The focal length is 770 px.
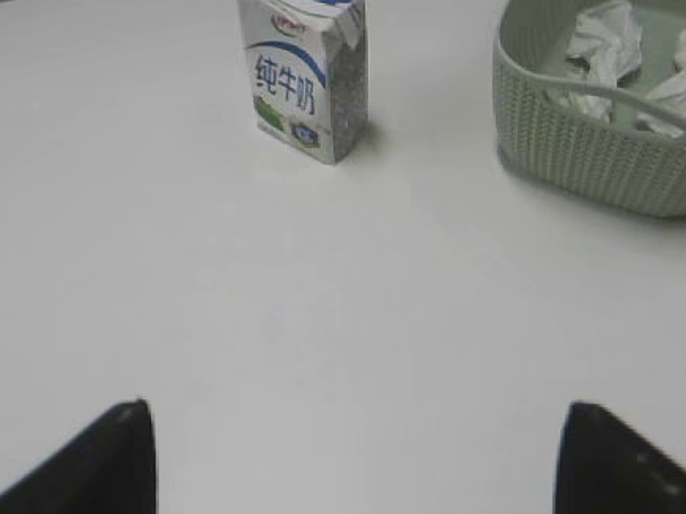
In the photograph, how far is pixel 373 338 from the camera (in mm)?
407

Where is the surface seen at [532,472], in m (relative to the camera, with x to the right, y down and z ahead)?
(0.089, 0.101, 0.366)

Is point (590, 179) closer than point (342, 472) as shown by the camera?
No

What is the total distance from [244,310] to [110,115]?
17.5 centimetres

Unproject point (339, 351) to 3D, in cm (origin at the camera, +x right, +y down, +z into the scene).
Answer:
(-0.2, 4.9, 40.3)

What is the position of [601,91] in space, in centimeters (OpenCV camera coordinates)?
(12.4, -7.9, 37.4)

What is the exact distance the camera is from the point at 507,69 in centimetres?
39.6

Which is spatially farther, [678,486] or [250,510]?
[250,510]

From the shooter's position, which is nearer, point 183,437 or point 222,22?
point 183,437

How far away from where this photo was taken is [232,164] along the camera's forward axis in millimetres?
476

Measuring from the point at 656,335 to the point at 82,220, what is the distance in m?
0.33

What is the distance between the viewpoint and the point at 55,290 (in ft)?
1.40

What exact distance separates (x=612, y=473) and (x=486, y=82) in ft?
1.45

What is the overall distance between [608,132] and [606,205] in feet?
0.23

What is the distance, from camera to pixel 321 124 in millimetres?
445

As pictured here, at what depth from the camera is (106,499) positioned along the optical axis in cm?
9.9

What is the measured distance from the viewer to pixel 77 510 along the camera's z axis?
0.09 m

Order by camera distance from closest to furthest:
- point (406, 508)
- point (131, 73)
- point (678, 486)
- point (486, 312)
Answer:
point (678, 486), point (406, 508), point (486, 312), point (131, 73)

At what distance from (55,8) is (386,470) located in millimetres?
411

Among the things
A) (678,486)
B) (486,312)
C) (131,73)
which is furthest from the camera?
(131,73)

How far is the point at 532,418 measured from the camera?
0.38m

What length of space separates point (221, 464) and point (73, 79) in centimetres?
29.2

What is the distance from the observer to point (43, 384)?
39.6 centimetres
